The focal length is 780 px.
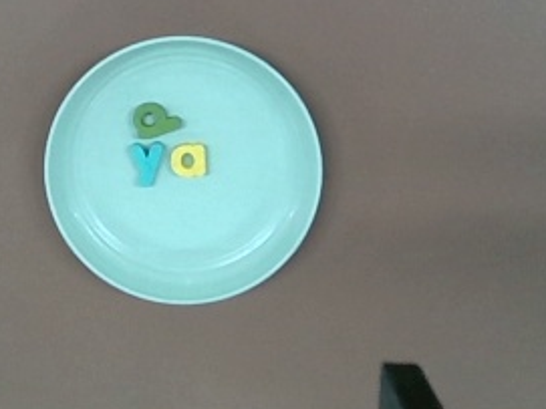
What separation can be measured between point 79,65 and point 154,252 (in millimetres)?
151

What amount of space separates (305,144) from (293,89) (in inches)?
1.63

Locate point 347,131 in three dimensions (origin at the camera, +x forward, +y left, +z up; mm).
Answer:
(579, -54, 54)

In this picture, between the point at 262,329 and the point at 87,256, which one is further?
the point at 262,329

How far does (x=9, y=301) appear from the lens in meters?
0.61

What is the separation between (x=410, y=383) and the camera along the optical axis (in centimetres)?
14.3

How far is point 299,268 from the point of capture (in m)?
0.61

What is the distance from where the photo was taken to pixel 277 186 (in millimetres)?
580

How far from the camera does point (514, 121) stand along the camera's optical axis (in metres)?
0.58

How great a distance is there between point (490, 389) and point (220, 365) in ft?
0.69

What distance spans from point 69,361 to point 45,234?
0.11 meters

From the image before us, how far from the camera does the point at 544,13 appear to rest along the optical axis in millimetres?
560

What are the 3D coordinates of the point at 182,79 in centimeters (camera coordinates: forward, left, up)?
(55.6, 6.6, 9.1)

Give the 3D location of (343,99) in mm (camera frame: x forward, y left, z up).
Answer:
(572, -51, 77)

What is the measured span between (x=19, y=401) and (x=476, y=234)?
38.2 cm

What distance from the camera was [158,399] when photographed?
639 mm

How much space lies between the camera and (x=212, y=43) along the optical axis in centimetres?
53.2

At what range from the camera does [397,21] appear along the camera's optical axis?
21.91 inches

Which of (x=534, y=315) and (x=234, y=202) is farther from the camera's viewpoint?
(x=534, y=315)

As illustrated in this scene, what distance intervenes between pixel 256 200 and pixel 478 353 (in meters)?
0.21

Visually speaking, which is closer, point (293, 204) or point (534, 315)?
point (293, 204)
